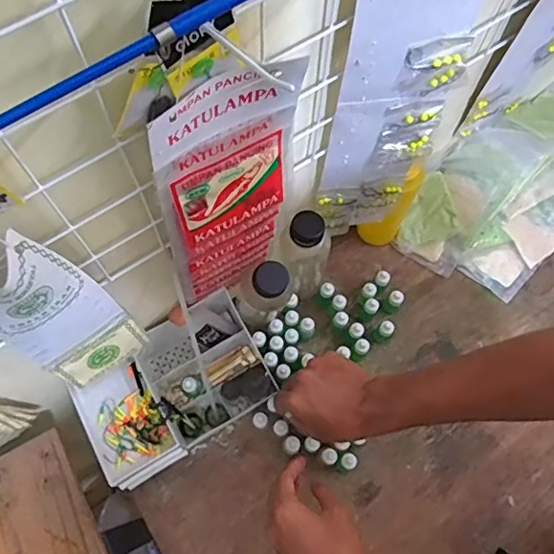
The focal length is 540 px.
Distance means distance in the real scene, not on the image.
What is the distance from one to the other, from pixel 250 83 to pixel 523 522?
2.079 ft

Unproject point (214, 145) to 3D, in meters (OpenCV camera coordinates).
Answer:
(-0.046, -0.096, 0.389)

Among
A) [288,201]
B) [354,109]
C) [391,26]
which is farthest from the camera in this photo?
[288,201]

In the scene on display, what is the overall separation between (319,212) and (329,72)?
233mm

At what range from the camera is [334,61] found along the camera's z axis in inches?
17.58

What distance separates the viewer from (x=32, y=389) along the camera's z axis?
0.662 metres

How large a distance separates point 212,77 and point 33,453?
1.686 feet

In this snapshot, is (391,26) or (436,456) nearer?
(391,26)

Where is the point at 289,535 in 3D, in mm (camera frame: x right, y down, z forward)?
(11, 245, 532)

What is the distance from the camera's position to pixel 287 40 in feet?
1.304

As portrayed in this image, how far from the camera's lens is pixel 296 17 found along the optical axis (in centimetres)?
38.6

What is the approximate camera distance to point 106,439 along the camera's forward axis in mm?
637

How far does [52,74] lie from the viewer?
0.288 metres

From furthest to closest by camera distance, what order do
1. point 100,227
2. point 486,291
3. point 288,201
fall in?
point 486,291
point 288,201
point 100,227

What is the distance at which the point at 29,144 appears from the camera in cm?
31.9

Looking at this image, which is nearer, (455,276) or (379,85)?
(379,85)

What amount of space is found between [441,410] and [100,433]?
384 mm

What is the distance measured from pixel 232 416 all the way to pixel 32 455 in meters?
0.248

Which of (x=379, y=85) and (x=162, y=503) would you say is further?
(x=162, y=503)

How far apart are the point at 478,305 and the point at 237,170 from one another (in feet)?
1.652

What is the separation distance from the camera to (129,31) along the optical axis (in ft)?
0.932

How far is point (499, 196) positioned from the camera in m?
0.789

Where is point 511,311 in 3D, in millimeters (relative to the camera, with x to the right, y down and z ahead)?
(332, 48, 796)
